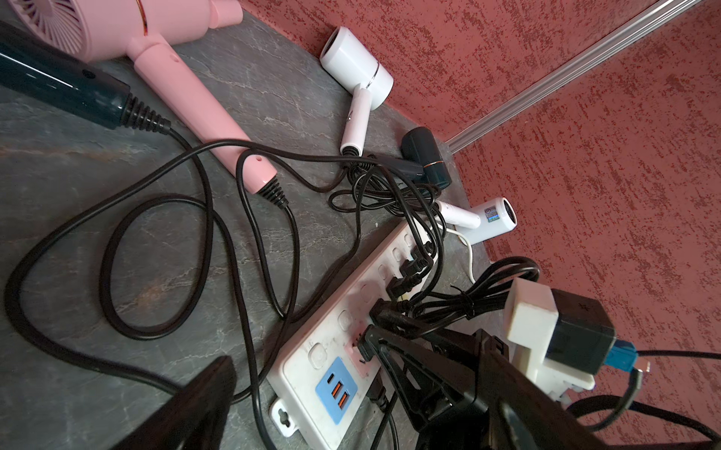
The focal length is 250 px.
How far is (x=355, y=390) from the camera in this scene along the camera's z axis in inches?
8.70

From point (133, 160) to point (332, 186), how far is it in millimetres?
198

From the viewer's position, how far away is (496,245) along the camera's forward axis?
0.732m

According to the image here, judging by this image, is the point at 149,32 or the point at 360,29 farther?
the point at 360,29

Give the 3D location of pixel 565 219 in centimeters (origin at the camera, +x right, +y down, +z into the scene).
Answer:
(51.6, -1.0, 62.7)

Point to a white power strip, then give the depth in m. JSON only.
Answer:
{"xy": [296, 374], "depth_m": 0.190}

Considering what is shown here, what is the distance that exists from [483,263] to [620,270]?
0.275m

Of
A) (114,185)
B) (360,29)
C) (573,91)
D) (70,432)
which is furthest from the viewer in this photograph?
(573,91)

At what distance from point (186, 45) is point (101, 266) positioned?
0.221 meters

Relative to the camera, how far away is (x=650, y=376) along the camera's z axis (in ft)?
1.690

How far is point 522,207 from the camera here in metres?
0.694

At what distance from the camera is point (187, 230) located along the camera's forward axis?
0.654 feet

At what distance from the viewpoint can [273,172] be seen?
0.240 metres

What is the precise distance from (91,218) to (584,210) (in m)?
0.839

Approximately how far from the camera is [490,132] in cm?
76.1

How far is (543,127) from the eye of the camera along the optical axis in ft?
2.201

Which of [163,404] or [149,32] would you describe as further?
[149,32]

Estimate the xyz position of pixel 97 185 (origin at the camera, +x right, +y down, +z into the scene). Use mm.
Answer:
(-176, -24, 171)
